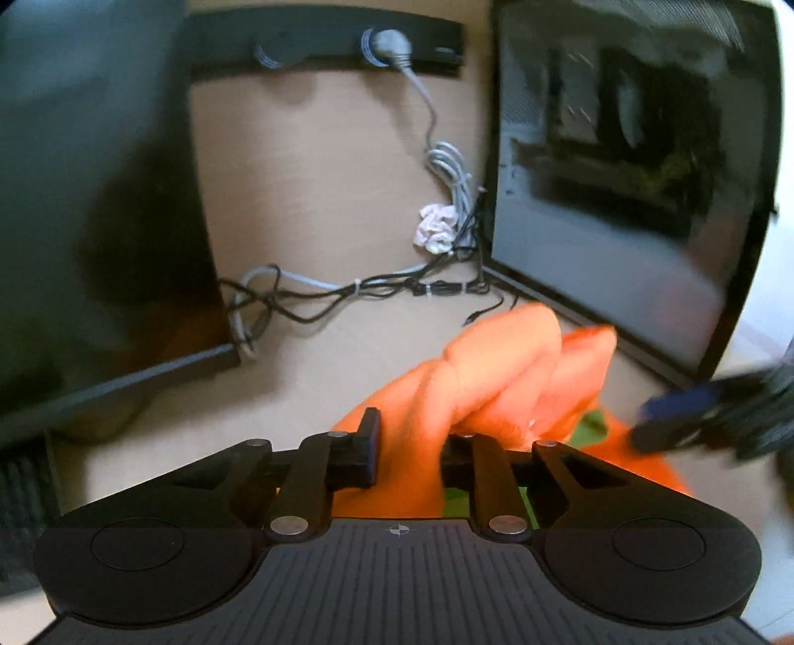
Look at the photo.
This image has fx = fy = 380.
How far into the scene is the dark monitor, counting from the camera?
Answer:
14.5 cm
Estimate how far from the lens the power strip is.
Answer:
31.6 cm
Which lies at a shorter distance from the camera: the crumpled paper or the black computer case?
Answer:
the black computer case
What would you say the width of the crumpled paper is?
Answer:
5.4 cm
